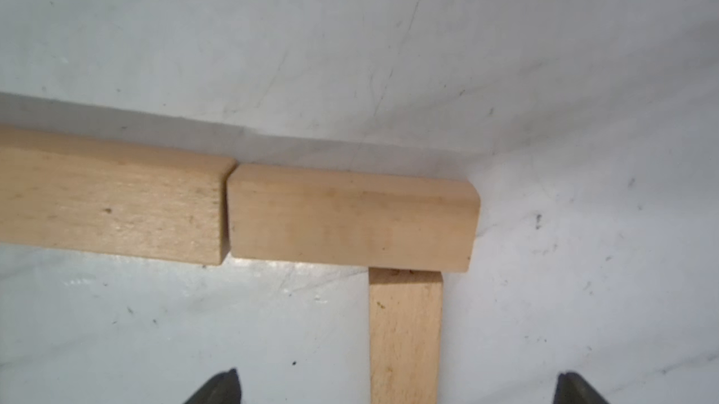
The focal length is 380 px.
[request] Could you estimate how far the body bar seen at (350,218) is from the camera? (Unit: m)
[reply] 0.115m.
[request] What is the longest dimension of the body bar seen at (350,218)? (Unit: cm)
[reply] 7.5cm.
